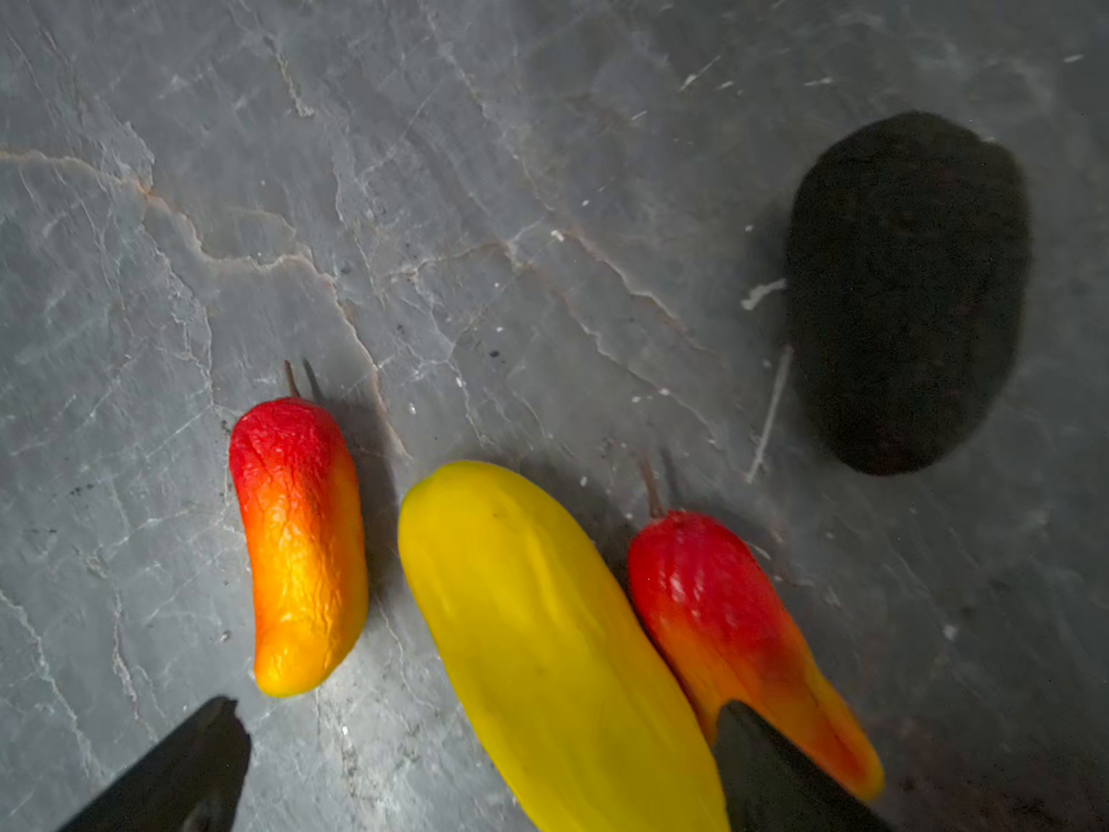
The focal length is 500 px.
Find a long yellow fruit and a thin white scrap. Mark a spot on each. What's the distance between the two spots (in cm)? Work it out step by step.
Long yellow fruit: at (576, 704), depth ≈ 12.4 cm
Thin white scrap: at (762, 291), depth ≈ 16.7 cm
Gap in the image plane ≈ 12.9 cm
Depth gap = 16.7 - 12.4 = 4.3 cm
Distance = √(gap in the image plane² + depth gap²) = √(12.9² + 4.3²) = 13.6 cm
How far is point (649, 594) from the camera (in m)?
0.14
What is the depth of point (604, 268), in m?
0.17
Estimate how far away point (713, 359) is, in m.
0.17
